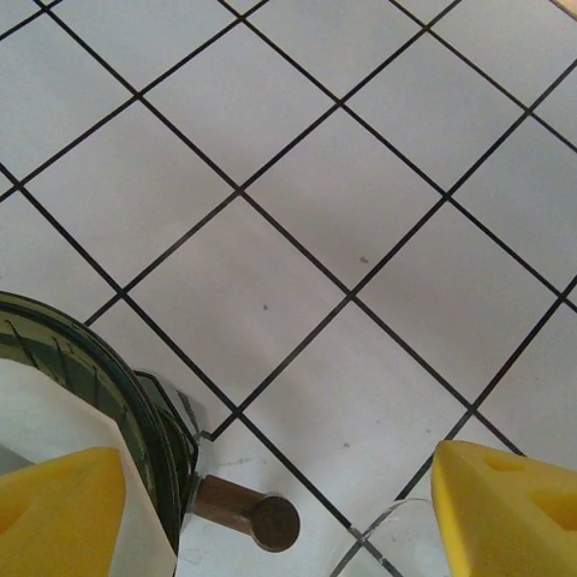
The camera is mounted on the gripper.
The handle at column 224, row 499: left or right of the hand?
left
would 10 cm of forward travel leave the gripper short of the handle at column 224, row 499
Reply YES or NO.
NO
